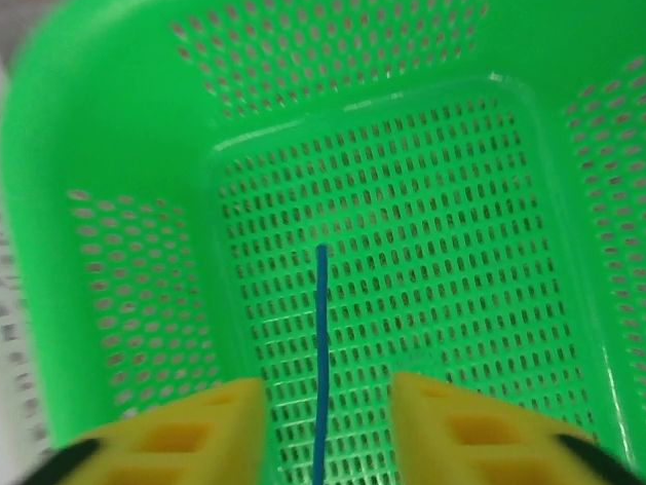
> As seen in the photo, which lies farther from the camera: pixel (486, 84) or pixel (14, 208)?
pixel (486, 84)
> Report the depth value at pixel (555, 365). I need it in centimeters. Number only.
20.9
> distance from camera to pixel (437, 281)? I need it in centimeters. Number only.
21.5
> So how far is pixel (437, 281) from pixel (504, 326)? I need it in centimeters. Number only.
4.3
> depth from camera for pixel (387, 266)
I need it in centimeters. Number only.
21.8
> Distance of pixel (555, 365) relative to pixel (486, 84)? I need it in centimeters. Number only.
15.3
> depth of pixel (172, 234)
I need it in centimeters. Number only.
20.2
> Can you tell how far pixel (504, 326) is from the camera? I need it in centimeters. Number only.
21.2
